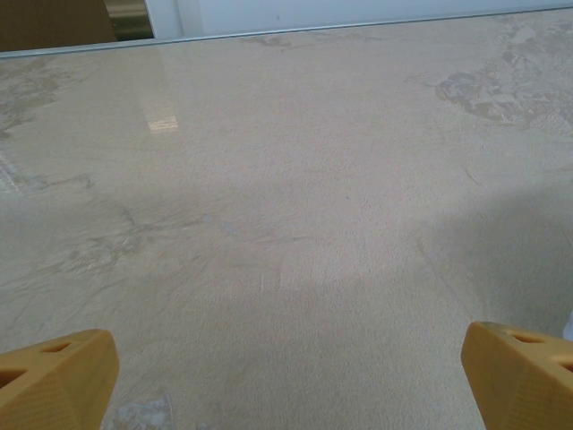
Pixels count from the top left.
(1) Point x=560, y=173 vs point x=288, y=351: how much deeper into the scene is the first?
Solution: About 7.5 cm further away.
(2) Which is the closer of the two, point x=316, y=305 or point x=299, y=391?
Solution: point x=299, y=391
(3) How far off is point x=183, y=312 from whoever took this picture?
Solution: The depth is 17.5 cm.
